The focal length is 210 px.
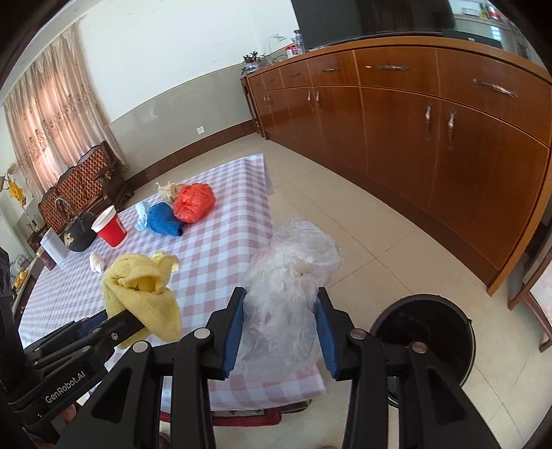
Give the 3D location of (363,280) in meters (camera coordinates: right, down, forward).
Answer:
(0.296, 0.148, 0.685)

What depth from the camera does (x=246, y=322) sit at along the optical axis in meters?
0.100

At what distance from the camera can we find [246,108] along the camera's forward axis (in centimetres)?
228.1

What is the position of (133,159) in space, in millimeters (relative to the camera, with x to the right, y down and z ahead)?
(-1823, -991, 2088)

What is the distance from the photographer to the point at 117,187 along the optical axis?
6.089 ft

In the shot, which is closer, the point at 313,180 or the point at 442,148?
the point at 442,148

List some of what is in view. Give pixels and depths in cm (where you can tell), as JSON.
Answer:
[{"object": "clear plastic bag wad", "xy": [286, 286]}, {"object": "black round bin", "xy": [424, 331], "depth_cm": 38.7}]

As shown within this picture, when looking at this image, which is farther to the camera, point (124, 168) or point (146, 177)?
point (146, 177)

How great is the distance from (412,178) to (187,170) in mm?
2167

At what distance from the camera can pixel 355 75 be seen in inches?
25.22

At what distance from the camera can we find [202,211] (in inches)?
13.14

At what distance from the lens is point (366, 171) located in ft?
3.093

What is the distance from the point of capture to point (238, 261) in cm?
25.2

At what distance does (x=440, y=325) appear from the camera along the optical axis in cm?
34.7

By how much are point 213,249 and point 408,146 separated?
2.472 feet

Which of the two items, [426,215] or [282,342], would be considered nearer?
[282,342]

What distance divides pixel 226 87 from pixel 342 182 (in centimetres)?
198.1

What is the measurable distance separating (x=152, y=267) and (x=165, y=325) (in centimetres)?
4.2
